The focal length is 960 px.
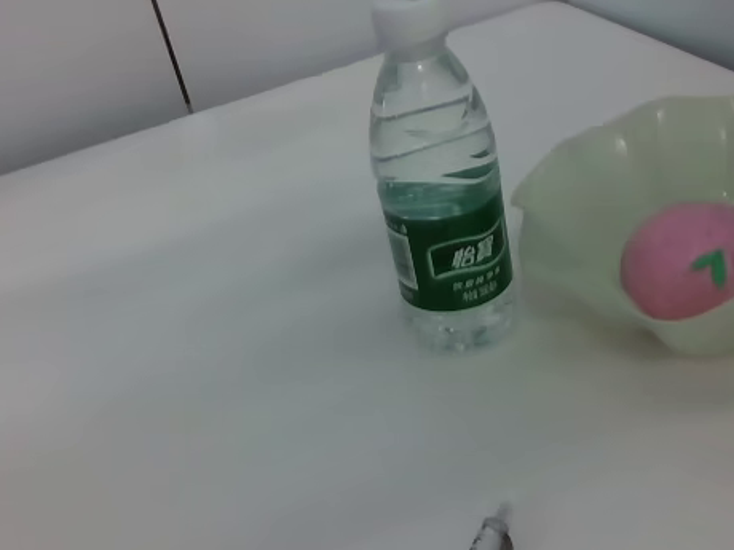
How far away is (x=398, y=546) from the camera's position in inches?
15.49

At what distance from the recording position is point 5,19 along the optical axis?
0.806 meters

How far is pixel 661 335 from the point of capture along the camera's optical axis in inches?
17.02

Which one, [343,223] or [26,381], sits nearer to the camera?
[26,381]

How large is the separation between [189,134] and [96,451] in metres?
0.401

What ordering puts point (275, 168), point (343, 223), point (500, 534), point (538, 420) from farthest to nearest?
1. point (275, 168)
2. point (343, 223)
3. point (538, 420)
4. point (500, 534)

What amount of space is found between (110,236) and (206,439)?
10.34 inches

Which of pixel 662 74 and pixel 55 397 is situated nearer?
pixel 55 397

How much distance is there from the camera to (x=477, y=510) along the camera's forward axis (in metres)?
0.401

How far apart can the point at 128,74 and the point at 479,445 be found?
55.9 cm

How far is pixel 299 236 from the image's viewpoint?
639 millimetres

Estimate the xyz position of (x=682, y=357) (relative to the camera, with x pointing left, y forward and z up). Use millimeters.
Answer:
(-150, 457, -39)

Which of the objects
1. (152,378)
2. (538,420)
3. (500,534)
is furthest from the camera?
(152,378)

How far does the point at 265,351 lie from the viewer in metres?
0.533

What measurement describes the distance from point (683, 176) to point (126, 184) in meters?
0.426

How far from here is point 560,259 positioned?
19.13 inches

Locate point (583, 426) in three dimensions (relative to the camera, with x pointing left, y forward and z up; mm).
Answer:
(-97, 431, -68)

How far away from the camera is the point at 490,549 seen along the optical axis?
1.212 ft

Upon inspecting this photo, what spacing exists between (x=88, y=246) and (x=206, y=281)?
0.396 ft

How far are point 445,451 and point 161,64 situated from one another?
0.550m

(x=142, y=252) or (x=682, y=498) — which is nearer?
(x=682, y=498)

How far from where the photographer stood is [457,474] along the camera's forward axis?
0.422 metres

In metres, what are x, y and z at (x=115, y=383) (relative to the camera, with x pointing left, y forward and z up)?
(0.139, 0.536, -0.060)
